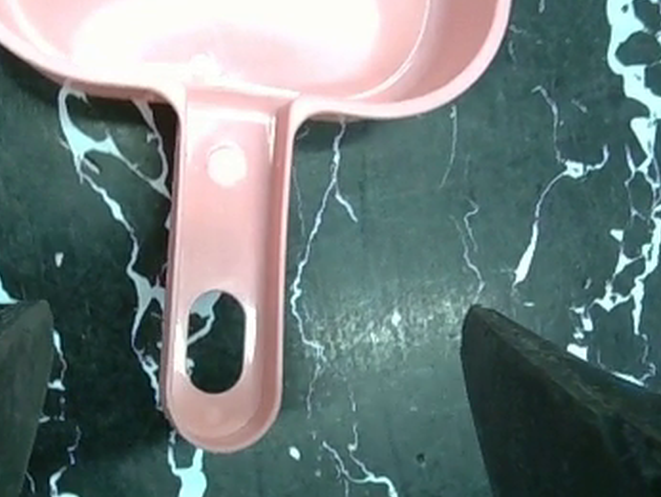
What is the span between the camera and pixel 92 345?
7.74 inches

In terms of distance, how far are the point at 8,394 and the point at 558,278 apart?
17.0 cm

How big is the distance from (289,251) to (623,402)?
0.124m

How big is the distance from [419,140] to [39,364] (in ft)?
0.417

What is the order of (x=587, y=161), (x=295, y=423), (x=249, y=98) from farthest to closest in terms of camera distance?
(x=587, y=161) → (x=295, y=423) → (x=249, y=98)

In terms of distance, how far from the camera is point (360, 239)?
217 mm

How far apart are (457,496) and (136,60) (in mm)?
158

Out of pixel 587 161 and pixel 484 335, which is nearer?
pixel 484 335

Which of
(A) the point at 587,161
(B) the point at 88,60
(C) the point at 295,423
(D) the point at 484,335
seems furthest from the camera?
(A) the point at 587,161

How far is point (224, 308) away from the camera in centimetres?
20.7

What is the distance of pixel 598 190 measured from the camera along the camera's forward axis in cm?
23.9

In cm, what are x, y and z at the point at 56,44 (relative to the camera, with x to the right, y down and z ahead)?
(-7.1, -5.3, 18.7)

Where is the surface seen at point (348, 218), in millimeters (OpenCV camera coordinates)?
(5, -9, 215)

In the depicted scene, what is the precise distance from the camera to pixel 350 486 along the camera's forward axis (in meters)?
0.221

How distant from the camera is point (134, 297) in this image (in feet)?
0.653

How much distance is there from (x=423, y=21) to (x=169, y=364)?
12.2cm

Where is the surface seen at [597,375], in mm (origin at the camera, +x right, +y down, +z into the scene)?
(37, 18, 109)

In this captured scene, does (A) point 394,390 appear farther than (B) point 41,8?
Yes

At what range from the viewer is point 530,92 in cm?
22.9

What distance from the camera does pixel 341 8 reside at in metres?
0.210

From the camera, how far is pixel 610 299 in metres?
0.243

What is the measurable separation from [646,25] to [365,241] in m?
0.113
